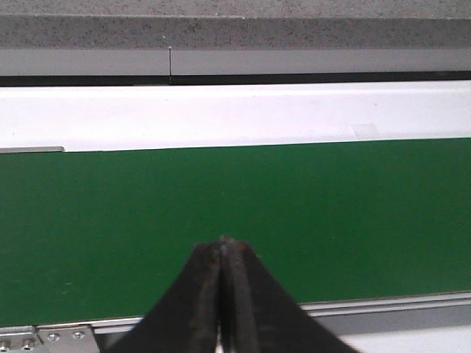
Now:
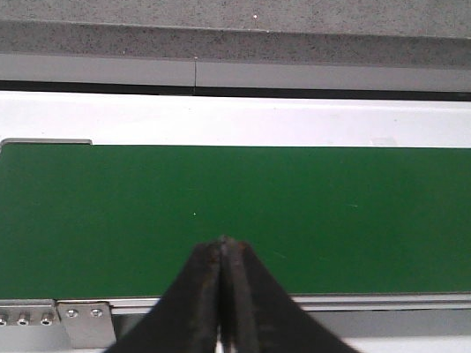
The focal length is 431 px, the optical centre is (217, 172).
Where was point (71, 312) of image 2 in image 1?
[53, 336]
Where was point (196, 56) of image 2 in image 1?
[169, 45]
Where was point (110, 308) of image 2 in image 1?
[92, 329]
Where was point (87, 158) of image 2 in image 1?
[62, 168]
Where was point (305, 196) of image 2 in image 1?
[288, 198]
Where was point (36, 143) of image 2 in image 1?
[5, 153]
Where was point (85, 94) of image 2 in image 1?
[55, 88]
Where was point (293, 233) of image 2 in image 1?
[276, 239]
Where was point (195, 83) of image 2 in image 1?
[170, 72]
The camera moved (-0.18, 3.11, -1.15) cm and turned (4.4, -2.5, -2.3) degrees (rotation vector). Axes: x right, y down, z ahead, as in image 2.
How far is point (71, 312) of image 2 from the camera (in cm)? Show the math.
Same point in image 1: (53, 336)
Lens distortion: small
Corrected for the turn = (53, 336) rotated by (-4.4, 2.5, 2.3) degrees = (62, 366)
Shift in y = 366 - 312 = 54 px
Pixels from centre = 366 - 172 = 194 px
Depth = (focal length × move down - pixels from centre × move ahead) / shift = (431 × 3.11 - 194 × (-1.15)) / 54 = (1340.41 - (-223.1)) / 54 = 1563.51 / 54 = 29.0 cm
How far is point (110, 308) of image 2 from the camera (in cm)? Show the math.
Same point in image 1: (92, 329)
Lens distortion: small
Corrected for the turn = (92, 329) rotated by (-4.4, 2.5, 2.3) degrees = (102, 361)
Shift in y = 361 - 308 = 53 px
Pixels from centre = 361 - 172 = 189 px
Depth = (focal length × move down - pixels from centre × move ahead) / shift = (431 × 3.11 - 189 × (-1.15)) / 53 = (1340.41 - (-217.35)) / 53 = 1557.76 / 53 = 29.4 cm
